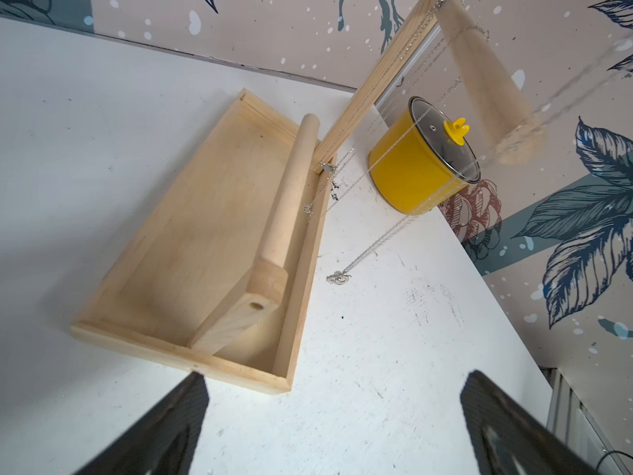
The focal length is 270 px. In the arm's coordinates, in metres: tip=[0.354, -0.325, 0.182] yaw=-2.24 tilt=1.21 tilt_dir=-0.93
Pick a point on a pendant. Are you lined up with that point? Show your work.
Pendant: at (338, 278)
Spot straight below the gripper: (213, 421)
Offset right in the picture ≈ 0.112 m
Offset up in the picture ≈ 0.146 m
Picture right, in the arm's axes = (cos(yaw), sin(yaw)) = (cos(-2.24), sin(-2.24)) = (-0.620, -0.784)
Picture up, in the arm's axes = (-sin(yaw), cos(yaw)) = (0.784, -0.620)
Move = offset right · picture right + offset up · picture up = 0.112 · (-0.620, -0.784) + 0.146 · (0.784, -0.620) = (0.045, -0.178) m
New position = tip + move = (0.354, -0.325) + (0.045, -0.178) = (0.399, -0.503) m
Length of the move = √(0.045² + (-0.178)²) = 0.184 m
Lined up (within 0.02 m)? 0.184 ≥ 0.02, so no
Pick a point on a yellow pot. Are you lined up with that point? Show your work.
Yellow pot: at (413, 172)
Spot straight below the gripper: (213, 421)
Offset right in the picture ≈ 0.203 m
Offset up in the picture ≈ 0.312 m
Picture right, in the arm's axes = (cos(yaw), sin(yaw)) = (cos(-2.24), sin(-2.24)) = (-0.620, -0.784)
Picture up, in the arm's axes = (-sin(yaw), cos(yaw)) = (0.784, -0.620)
Move = offset right · picture right + offset up · picture up = 0.203 · (-0.620, -0.784) + 0.312 · (0.784, -0.620) = (0.119, -0.353) m
New position = tip + move = (0.354, -0.325) + (0.119, -0.353) = (0.473, -0.678) m
Length of the move = √(0.119² + (-0.353)²) = 0.373 m
Lined up (within 0.02 m)? 0.373 ≥ 0.02, so no
